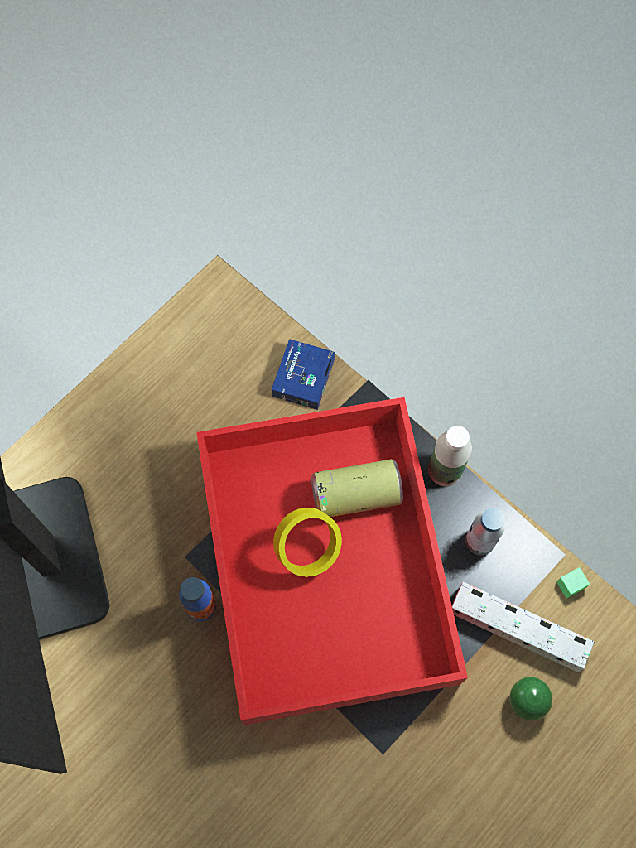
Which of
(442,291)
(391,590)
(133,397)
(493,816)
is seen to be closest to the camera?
(493,816)

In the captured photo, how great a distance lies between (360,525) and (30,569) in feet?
1.546

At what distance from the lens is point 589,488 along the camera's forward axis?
8.100 ft

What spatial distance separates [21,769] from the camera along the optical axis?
1.457 metres

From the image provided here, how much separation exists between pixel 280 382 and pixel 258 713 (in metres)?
0.483

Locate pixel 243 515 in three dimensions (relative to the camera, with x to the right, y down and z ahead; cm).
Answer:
(-10.7, 13.2, 157.5)

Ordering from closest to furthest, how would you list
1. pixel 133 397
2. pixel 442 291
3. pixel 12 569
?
pixel 12 569 < pixel 133 397 < pixel 442 291

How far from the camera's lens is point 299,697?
1.487m

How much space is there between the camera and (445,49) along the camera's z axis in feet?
9.459

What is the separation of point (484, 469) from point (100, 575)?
3.842 ft

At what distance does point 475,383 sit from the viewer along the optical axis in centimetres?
255.5

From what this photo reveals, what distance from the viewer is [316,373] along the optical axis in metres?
1.624

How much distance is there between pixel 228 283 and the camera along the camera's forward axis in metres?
1.707

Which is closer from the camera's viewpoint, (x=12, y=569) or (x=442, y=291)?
(x=12, y=569)

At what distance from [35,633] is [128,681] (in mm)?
179

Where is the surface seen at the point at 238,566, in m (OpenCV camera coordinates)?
(-0.113, 0.201, 1.549)

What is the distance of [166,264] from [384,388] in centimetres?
61.6

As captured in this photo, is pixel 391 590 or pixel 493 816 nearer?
pixel 493 816

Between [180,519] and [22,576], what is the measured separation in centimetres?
25.9

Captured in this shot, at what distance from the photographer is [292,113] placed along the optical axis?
281.1 cm

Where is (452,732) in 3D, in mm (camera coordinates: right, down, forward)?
(182, 416, 1476)

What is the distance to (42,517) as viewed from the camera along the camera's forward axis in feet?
5.137
